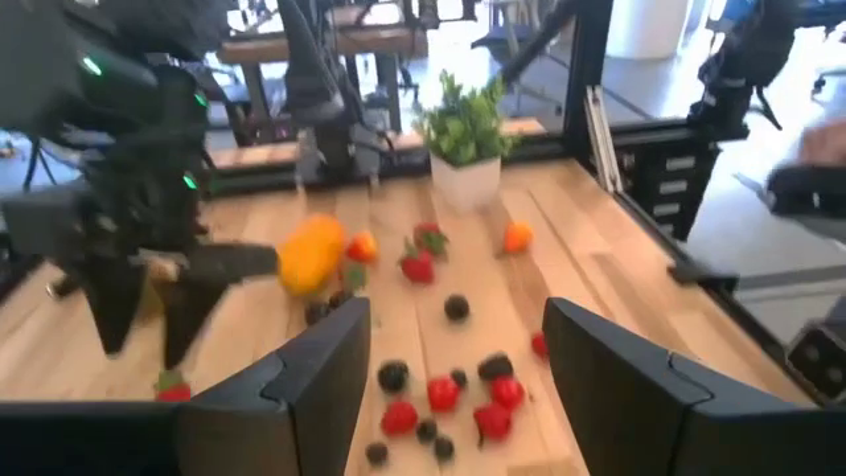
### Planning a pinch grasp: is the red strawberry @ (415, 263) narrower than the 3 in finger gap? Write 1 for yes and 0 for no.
1

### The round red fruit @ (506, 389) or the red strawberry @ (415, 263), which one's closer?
round red fruit

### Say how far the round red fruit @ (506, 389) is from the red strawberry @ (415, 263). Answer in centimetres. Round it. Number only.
16

